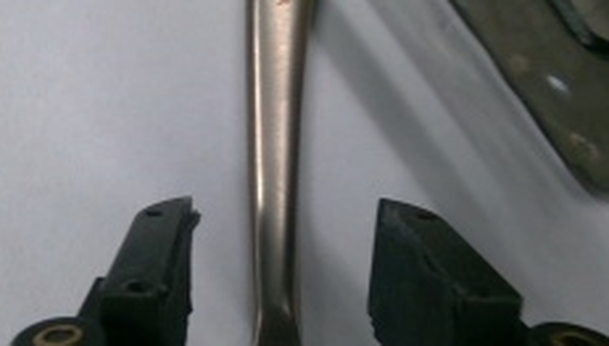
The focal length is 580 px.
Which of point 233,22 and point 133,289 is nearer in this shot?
point 133,289

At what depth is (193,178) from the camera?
12.9 cm

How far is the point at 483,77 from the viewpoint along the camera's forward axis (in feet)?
0.454

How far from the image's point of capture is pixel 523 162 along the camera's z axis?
139 mm

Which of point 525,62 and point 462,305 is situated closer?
point 462,305

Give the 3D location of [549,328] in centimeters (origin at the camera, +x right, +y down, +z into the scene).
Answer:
(2.9, 1.9, 7.3)

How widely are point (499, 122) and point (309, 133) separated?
44 mm

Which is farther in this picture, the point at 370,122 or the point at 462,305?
the point at 370,122

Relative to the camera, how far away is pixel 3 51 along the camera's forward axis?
125mm

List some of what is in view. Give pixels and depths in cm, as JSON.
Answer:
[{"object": "slim handle", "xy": [275, 83], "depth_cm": 12.9}]

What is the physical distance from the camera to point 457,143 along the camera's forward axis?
0.137 metres

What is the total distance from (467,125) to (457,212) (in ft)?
0.066

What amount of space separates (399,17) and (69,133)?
80mm

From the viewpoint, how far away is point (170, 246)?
81 millimetres

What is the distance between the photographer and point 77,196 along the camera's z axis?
126 millimetres

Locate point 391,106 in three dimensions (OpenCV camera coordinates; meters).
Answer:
(0.019, -0.015, 0.136)

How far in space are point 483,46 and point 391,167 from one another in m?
0.035

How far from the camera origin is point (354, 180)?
13.4 centimetres
